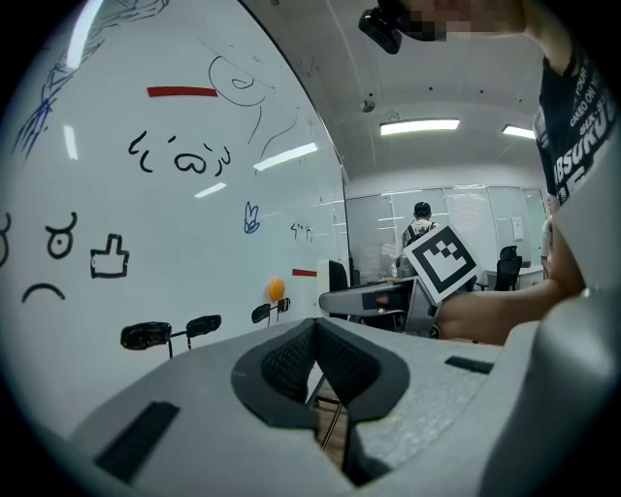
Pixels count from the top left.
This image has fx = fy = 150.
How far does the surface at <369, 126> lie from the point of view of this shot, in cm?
201.7cm, roughly.

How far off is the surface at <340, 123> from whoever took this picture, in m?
I'd estimate 2.088m.

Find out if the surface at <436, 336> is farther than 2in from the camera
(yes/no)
Yes.

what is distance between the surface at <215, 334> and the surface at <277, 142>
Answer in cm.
Roughly 28.0cm in a straight line.

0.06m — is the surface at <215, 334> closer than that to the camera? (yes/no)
No.

